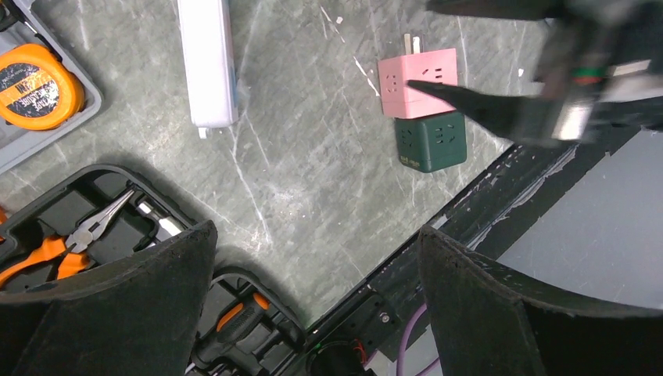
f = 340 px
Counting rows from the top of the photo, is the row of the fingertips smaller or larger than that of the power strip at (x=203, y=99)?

larger

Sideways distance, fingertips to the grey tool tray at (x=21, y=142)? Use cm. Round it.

left: 25 cm

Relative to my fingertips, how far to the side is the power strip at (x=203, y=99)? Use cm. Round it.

left: 9 cm

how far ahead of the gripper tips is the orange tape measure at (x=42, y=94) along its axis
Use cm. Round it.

14 cm

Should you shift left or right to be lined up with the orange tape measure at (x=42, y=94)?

left

